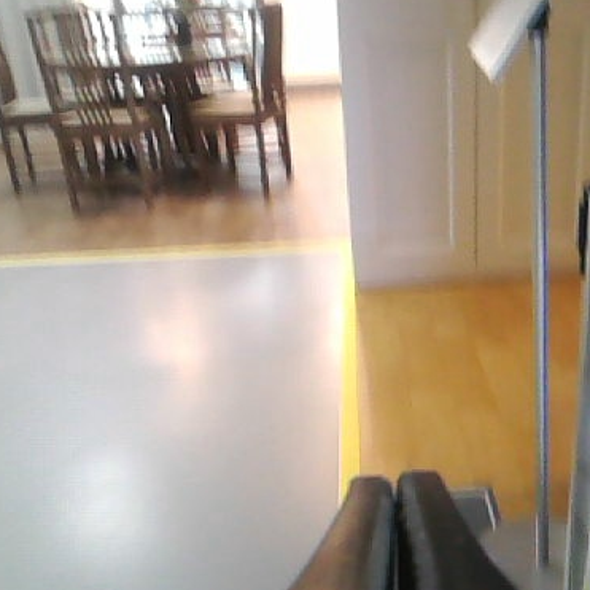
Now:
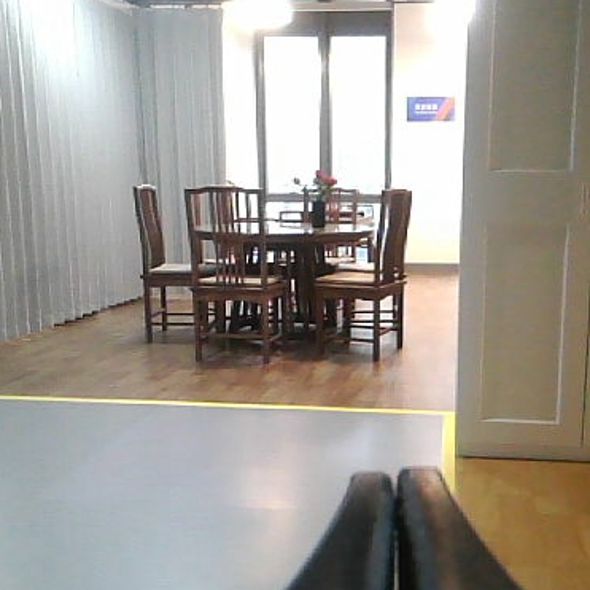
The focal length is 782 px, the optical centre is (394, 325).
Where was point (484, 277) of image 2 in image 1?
[367, 97]
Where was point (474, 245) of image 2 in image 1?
[355, 63]
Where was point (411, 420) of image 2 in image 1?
[309, 261]
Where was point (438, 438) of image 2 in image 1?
[336, 271]
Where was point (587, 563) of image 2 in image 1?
[484, 378]
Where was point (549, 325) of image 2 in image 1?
[437, 148]
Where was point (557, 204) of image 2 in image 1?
[437, 16]
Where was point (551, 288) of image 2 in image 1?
[436, 109]
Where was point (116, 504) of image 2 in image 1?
[10, 372]
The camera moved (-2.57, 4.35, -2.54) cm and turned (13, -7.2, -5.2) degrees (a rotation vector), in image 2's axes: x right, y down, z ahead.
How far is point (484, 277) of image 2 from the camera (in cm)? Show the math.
Match in image 1: (367, 97)
Lens distortion: small
Corrected for the turn = (367, 97) rotated by (-13, 7.2, 5.2) degrees = (477, 283)
Disparity in x = 477 - 484 = -7 px, too small to triangulate
Estimated depth ≈ 285.6 cm
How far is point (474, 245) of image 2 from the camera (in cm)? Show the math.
Match in image 1: (355, 63)
Lens distortion: small
Corrected for the turn = (355, 63) rotated by (-13, 7.2, 5.2) degrees = (468, 251)
Disparity in x = 468 - 474 = -6 px, too small to triangulate
Estimated depth ≈ 282.6 cm
